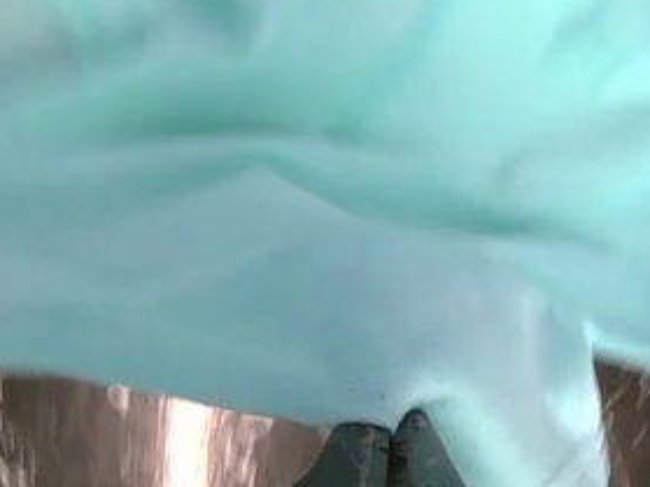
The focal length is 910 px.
| foreground pick, point (311, 453) vs point (257, 161) | point (257, 161) |
| point (550, 159) camera distance | 0.386 m |
| point (583, 108) depth | 0.393 m |
| point (537, 96) range from camera | 0.385 m |
| camera-to-point (264, 12) distance | 0.342 m |
| point (301, 22) camera depth | 0.346 m |
